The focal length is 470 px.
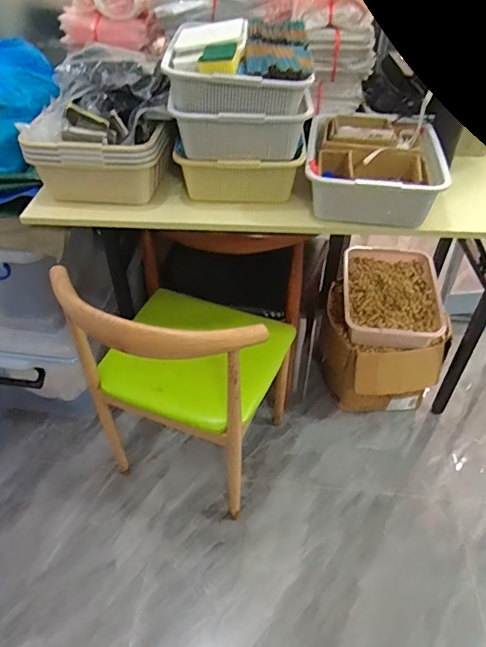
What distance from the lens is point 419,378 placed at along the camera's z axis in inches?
54.22

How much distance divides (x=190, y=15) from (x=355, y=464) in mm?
1244

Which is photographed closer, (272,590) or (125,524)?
(272,590)

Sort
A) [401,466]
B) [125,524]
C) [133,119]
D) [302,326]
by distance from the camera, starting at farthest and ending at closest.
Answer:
[302,326] > [401,466] > [125,524] > [133,119]

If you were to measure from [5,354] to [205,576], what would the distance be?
2.646 ft

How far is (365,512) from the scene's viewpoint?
1.284 metres

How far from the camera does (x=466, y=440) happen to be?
1469mm

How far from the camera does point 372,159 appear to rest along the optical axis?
965 millimetres

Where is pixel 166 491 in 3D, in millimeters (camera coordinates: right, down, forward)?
(-217, 474, 1327)

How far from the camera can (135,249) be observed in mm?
1301

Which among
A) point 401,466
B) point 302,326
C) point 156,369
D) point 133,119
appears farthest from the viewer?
point 302,326

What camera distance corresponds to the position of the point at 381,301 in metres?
1.378

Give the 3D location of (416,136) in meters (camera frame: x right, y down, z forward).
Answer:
(0.388, -0.419, 1.052)

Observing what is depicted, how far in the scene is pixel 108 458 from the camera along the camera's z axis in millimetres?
1401

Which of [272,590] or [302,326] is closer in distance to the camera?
[272,590]

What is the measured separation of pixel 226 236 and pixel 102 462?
0.801 meters

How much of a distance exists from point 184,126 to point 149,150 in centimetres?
9.4

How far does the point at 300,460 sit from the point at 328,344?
0.364m

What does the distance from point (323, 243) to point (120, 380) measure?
816 mm

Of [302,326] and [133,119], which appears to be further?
[302,326]

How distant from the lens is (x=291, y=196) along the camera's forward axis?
3.291 feet

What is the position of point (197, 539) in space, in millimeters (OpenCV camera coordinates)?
(-120, 564, 1229)

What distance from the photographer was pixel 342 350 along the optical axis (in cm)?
138.7
